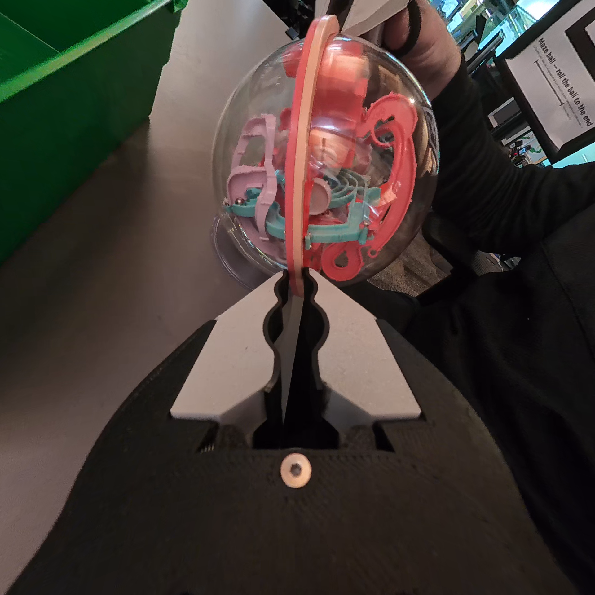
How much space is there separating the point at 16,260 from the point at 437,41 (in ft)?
1.237

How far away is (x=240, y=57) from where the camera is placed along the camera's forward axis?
368 millimetres

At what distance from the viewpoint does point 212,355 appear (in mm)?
80

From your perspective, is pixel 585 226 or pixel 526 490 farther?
pixel 585 226

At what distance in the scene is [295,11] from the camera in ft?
6.590

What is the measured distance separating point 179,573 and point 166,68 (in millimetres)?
395

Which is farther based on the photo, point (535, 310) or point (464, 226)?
point (464, 226)

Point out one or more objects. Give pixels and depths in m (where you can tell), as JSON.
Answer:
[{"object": "clear round stand", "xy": [225, 254]}, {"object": "grey desk", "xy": [96, 257], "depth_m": 0.171}, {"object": "small steel ball", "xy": [239, 201], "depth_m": 0.138}, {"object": "maze ball", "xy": [325, 161], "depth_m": 0.126}]

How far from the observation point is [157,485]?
0.047 meters

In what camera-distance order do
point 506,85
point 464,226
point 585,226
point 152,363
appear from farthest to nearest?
point 506,85 → point 464,226 → point 585,226 → point 152,363

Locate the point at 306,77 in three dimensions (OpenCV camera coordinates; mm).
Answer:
(4, -94, 107)

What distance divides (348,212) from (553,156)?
0.646 meters

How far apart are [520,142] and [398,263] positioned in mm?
1510

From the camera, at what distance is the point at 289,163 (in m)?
0.109

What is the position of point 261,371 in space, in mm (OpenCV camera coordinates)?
(-11, 22, 74)

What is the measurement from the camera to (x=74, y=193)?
6.96 inches

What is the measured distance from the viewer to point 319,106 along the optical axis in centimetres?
12.3

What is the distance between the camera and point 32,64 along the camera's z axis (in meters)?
0.190
